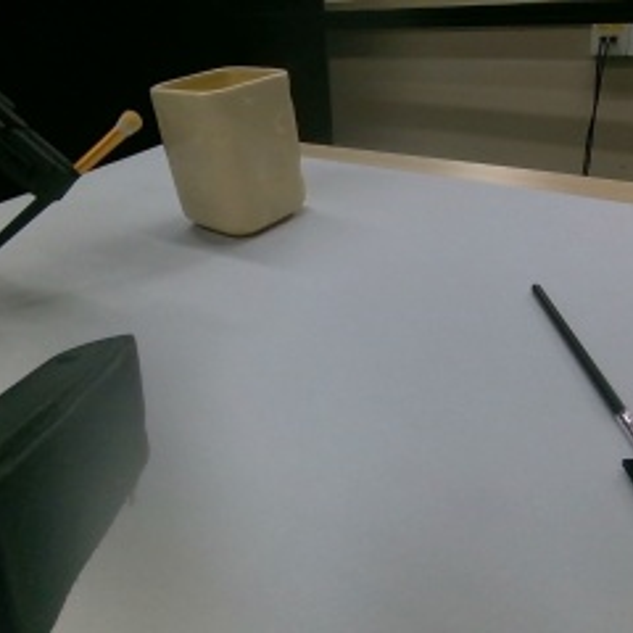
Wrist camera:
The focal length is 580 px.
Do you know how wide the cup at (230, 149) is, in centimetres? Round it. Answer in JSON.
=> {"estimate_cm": 10}
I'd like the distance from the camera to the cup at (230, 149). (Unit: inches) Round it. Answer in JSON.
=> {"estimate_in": 16}
